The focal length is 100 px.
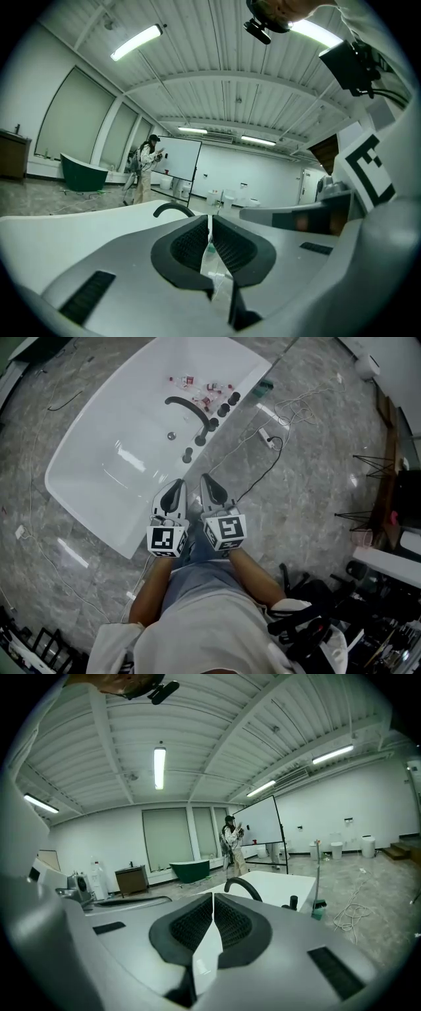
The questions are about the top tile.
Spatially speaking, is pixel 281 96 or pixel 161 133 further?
pixel 161 133

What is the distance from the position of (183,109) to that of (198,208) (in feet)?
12.717

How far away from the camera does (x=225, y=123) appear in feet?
12.335

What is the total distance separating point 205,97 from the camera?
2778 mm

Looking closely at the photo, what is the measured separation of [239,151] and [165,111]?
159.85 inches

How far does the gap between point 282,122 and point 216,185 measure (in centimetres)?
401.3

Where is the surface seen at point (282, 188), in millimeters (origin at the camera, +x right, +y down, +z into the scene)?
(3856, 1192, 4675)

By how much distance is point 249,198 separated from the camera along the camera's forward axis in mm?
4772

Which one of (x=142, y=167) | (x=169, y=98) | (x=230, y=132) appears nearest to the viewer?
(x=142, y=167)

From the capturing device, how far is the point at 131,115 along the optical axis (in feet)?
9.993

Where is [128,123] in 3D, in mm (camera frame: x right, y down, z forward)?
(-3285, -1704, 3032)

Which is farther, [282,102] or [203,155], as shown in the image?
[203,155]

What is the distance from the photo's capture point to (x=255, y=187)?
4.835 m

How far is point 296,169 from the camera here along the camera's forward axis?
472.3cm

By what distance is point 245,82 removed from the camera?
6.511 ft

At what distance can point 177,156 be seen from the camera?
2.548 meters

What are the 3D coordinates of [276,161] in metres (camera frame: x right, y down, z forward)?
(3.586, -0.284, 4.914)

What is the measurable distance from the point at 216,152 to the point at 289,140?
3581mm

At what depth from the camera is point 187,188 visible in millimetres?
4260

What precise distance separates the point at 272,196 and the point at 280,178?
1034 millimetres

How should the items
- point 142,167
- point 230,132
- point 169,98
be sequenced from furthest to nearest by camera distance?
point 230,132
point 169,98
point 142,167

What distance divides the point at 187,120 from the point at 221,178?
3.164 m

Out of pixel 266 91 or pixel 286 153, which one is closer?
pixel 266 91
